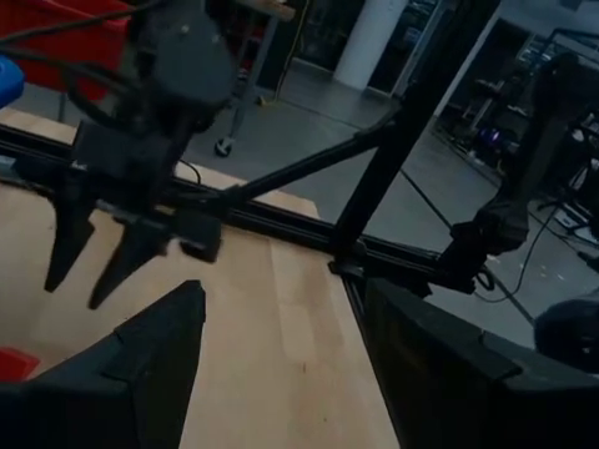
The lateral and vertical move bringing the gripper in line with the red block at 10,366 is 20.5 centimeters to the left and 16.1 centimeters down.
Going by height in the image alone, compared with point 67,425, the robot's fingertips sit higher.
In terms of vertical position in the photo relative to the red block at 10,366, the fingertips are further up.
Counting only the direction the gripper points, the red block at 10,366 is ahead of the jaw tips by 17.0 centimeters.
